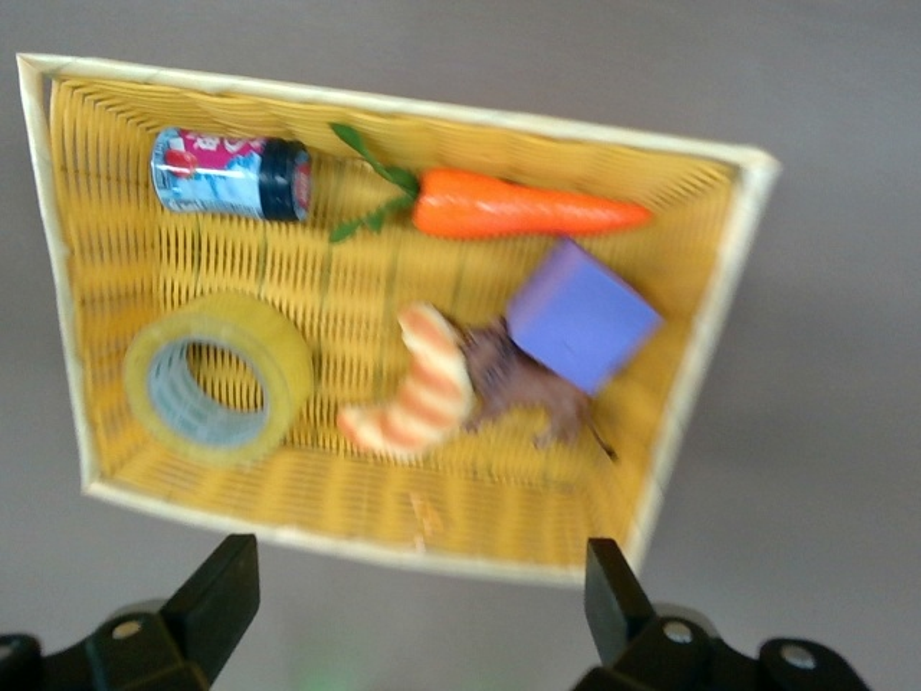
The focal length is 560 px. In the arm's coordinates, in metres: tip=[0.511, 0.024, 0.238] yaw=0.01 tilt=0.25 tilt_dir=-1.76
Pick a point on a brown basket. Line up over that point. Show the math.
Brown basket: at (497, 507)
Spot straight below the gripper: (461, 314)
Offset right in the picture ≈ 0.027 m
Offset up in the picture ≈ -0.144 m
Picture right, in the arm's axes = (cos(yaw), sin(yaw)) = (cos(0.01), sin(0.01)) = (1.000, 0.010)
Picture up, in the arm's axes = (-sin(yaw), cos(yaw)) = (-0.010, 1.000)
Move = offset right · picture right + offset up · picture up = 0.027 · (1.000, 0.010) + (-0.144) · (-0.010, 1.000) = (0.028, -0.144) m
Target = tip + move = (0.511, 0.024) + (0.028, -0.144) = (0.539, -0.120) m
Length of the move = √(0.028² + (-0.144)²) = 0.147 m
Already lined up (within 0.02 m)? 0.147 ≥ 0.02, so no
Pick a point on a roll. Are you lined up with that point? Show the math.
Roll: at (203, 431)
Spot straight below the gripper: (461, 314)
Offset right in the picture ≈ -0.178 m
Offset up in the picture ≈ -0.074 m
Picture right, in the arm's axes = (cos(yaw), sin(yaw)) = (cos(0.01), sin(0.01)) = (1.000, 0.010)
Picture up, in the arm's axes = (-sin(yaw), cos(yaw)) = (-0.010, 1.000)
Move = offset right · picture right + offset up · picture up = -0.178 · (1.000, 0.010) + (-0.074) · (-0.010, 1.000) = (-0.177, -0.076) m
Target = tip + move = (0.511, 0.024) + (-0.177, -0.076) = (0.334, -0.052) m
Length of the move = √((-0.177)² + (-0.076)²) = 0.193 m
Lined up (within 0.02 m)? 0.193 ≥ 0.02, so no
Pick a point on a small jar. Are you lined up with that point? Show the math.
Small jar: at (256, 179)
Spot straight below the gripper: (461, 314)
Offset right in the picture ≈ -0.110 m
Offset up in the picture ≈ 0.094 m
Picture right, in the arm's axes = (cos(yaw), sin(yaw)) = (cos(0.01), sin(0.01)) = (1.000, 0.010)
Picture up, in the arm's axes = (-sin(yaw), cos(yaw)) = (-0.010, 1.000)
Move = offset right · picture right + offset up · picture up = -0.110 · (1.000, 0.010) + 0.094 · (-0.010, 1.000) = (-0.111, 0.093) m
Target = tip + move = (0.511, 0.024) + (-0.111, 0.093) = (0.400, 0.117) m
Length of the move = √((-0.111)² + 0.093²) = 0.145 m
Lined up (within 0.02 m)? 0.145 ≥ 0.02, so no
